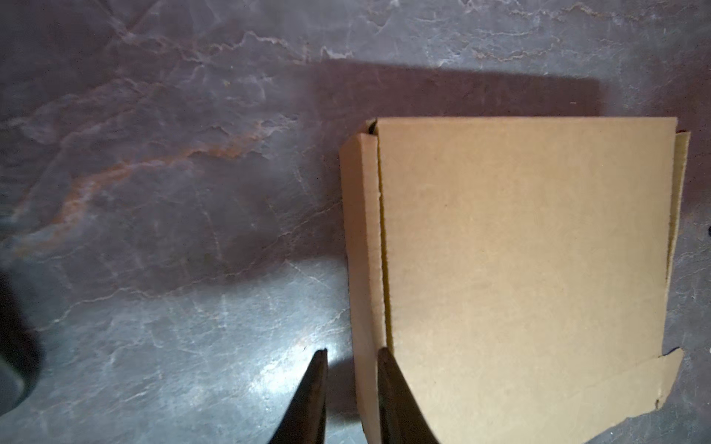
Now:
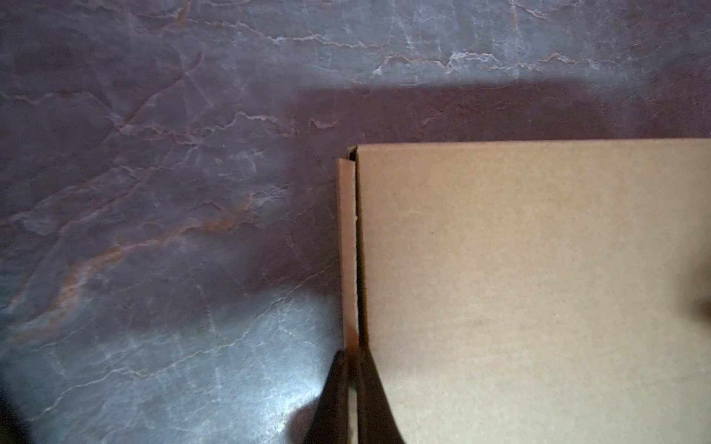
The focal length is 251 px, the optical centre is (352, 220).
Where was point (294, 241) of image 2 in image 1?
[302, 175]
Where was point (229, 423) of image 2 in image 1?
[234, 349]
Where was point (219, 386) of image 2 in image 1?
[225, 313]
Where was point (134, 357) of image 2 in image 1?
[141, 277]
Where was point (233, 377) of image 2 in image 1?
[239, 305]
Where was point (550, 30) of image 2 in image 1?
out of view
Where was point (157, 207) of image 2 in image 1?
[162, 126]
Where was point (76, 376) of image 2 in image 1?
[83, 291]
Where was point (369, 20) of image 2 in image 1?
out of view
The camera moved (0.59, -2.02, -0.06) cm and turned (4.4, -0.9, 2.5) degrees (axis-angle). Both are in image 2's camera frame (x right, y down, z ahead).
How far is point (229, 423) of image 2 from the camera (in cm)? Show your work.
Same point in image 1: (234, 349)
Lens distortion: small, but non-square pixels can throw off triangulation
Estimated depth ≈ 12.0 cm
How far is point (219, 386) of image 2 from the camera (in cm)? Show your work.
Same point in image 1: (225, 313)
Lens distortion: small, but non-square pixels can throw off triangulation
Estimated depth ≈ 11.9 cm
